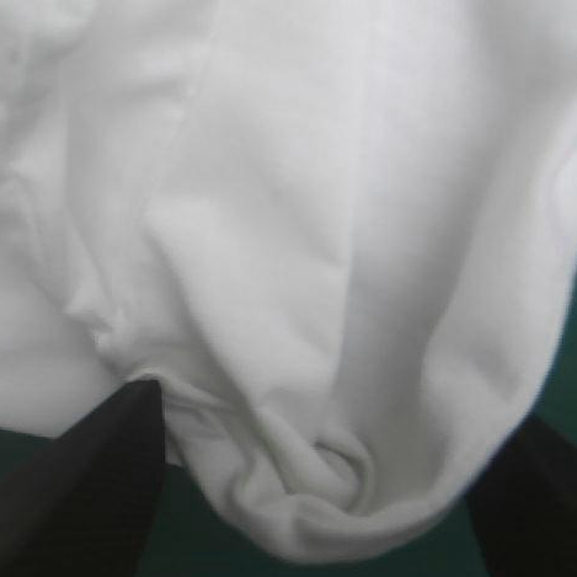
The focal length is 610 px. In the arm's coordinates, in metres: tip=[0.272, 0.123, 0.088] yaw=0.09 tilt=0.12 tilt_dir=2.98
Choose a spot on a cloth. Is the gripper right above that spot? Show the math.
Cloth: at (306, 214)
Where the gripper would land: (314, 426)
Error right in the image ≈ -0.002 m
Error up in the image ≈ 0.043 m
Image right, in the arm's axes = (cos(yaw), sin(yaw)) = (cos(0.09), sin(0.09)) = (0.996, 0.090)
Image up, in the arm's axes = (-sin(yaw), cos(yaw)) = (-0.090, 0.996)
Move = error right · image right + error up · image up = -0.002 · (0.996, 0.090) + 0.043 · (-0.090, 0.996) = (-0.006, 0.043) m
Target = tip + move = (0.272, 0.123) + (-0.006, 0.043) = (0.266, 0.166) m
Distance to move = √((-0.006)² + 0.043²) = 0.043 m
Lined up (within 0.02 m)? 0.043 ≥ 0.02, so no
